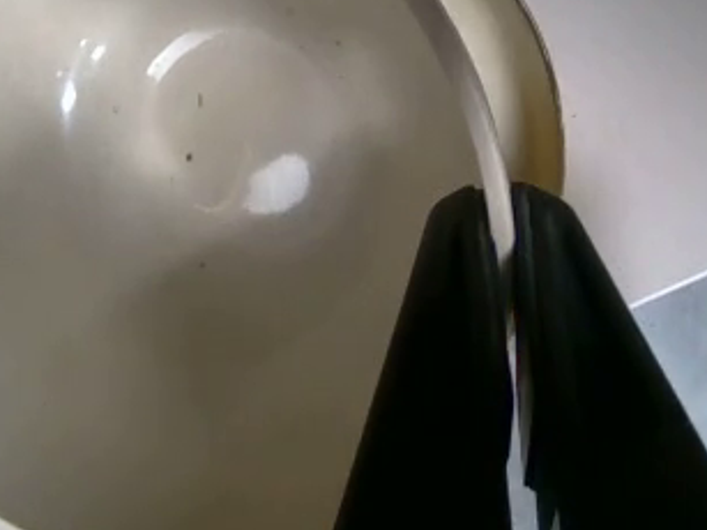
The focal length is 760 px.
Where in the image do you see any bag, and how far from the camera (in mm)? No bag in view.
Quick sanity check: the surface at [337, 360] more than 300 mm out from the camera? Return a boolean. False
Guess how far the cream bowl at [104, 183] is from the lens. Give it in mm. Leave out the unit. 209
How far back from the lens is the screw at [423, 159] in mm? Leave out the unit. Not in the image.
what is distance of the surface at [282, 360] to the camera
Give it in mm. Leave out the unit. 200
